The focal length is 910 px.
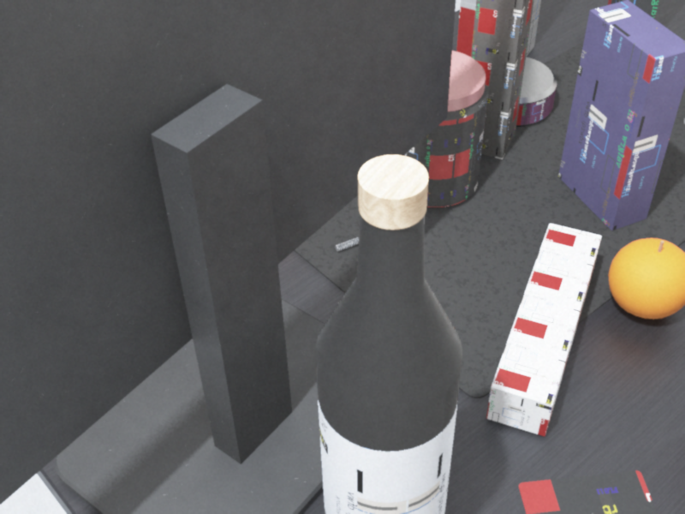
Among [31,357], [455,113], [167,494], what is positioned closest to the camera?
[31,357]

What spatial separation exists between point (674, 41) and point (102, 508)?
0.54 m

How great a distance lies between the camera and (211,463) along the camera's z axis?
62.6cm

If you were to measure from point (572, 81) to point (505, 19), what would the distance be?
8.69 inches

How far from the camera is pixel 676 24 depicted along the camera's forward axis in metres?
1.05

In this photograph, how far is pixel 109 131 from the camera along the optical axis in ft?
1.40

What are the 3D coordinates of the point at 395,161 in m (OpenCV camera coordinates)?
(0.023, -0.042, 0.396)

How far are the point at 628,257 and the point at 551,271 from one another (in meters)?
0.06

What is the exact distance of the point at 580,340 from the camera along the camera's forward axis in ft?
2.34

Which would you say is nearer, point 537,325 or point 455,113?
point 537,325

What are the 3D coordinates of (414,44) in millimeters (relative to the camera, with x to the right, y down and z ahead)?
(50, -147, 626)

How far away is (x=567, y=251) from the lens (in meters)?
0.73

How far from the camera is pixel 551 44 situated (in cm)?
102.6

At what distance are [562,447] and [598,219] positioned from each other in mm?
248

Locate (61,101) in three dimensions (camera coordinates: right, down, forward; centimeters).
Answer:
(-12.3, -6.8, 39.6)

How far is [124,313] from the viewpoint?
1.621 feet

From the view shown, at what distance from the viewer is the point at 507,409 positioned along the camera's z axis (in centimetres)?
64.1

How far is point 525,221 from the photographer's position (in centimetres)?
81.0

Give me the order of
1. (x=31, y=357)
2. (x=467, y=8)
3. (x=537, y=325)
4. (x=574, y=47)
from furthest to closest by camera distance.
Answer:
1. (x=574, y=47)
2. (x=467, y=8)
3. (x=537, y=325)
4. (x=31, y=357)

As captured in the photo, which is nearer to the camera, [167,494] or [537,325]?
[167,494]

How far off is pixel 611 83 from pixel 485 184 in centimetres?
15.9

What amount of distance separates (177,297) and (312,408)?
17.3 cm
